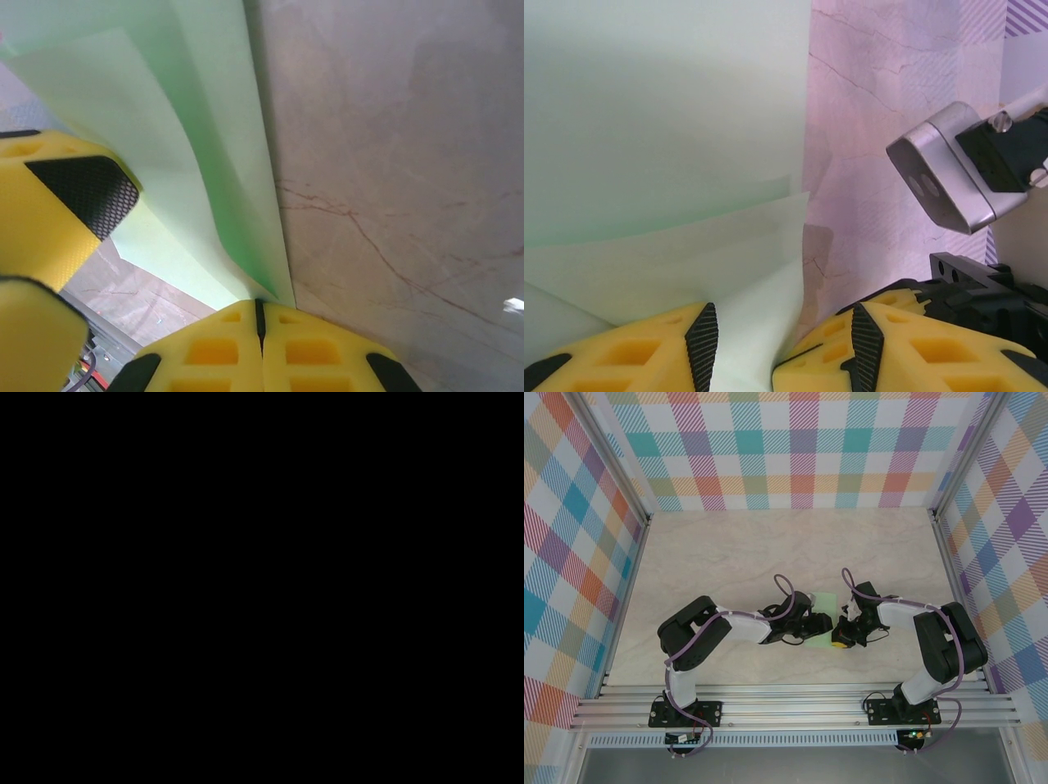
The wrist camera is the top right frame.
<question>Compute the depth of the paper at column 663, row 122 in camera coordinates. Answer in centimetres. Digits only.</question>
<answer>8</answer>
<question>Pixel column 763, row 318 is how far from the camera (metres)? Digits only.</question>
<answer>0.12</answer>
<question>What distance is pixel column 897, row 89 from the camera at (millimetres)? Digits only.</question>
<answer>185</answer>
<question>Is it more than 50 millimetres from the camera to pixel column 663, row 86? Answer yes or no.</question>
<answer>yes</answer>
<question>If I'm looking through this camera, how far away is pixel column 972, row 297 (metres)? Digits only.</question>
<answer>0.10</answer>
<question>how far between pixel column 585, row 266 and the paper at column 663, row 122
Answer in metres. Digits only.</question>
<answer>0.04</answer>
